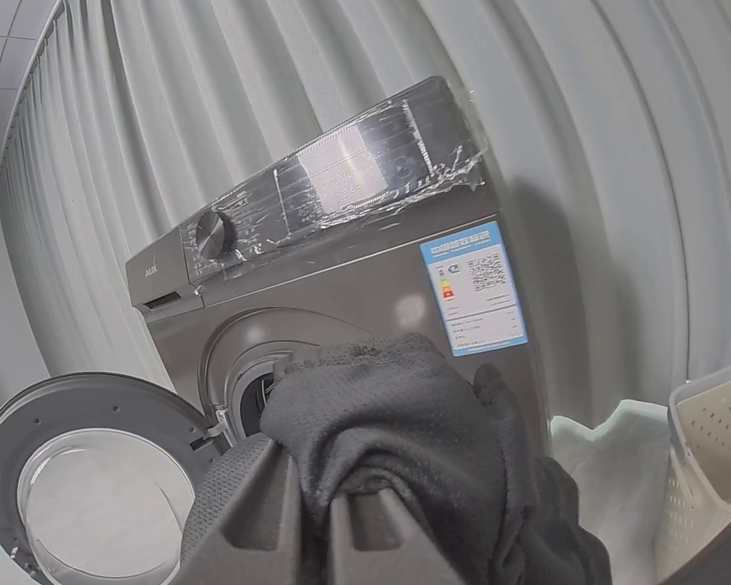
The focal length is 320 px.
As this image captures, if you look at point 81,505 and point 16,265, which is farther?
point 16,265

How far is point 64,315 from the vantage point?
1797mm

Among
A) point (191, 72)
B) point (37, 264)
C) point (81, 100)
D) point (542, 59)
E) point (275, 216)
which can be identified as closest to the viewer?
point (275, 216)

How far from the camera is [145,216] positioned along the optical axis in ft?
3.53

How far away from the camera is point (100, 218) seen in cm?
123.1

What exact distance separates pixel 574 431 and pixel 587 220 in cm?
58.6

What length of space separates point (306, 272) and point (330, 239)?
0.05 m

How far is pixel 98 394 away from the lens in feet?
1.21

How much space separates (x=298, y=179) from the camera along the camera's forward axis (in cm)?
29.6

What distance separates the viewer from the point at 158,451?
0.42 m

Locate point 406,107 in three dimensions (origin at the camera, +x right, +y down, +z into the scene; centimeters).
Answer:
(3.9, -15.3, 24.2)

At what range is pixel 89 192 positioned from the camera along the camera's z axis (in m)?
1.22

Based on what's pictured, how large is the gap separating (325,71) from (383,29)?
18.8 cm

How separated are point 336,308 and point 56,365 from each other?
12.057ft

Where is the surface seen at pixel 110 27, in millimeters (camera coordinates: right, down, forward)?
(-1220, -1319, 917)

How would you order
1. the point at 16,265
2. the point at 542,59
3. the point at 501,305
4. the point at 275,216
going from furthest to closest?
1. the point at 16,265
2. the point at 542,59
3. the point at 275,216
4. the point at 501,305

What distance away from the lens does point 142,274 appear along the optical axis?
451mm

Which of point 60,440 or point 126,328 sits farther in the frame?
point 126,328

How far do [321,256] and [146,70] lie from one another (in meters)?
1.33

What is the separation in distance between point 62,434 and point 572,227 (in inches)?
41.14

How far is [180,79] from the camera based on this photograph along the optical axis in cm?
88.5

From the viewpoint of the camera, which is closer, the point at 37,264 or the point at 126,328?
the point at 126,328

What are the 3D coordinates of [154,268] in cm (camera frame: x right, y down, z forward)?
(-33.0, -3.3, 43.0)
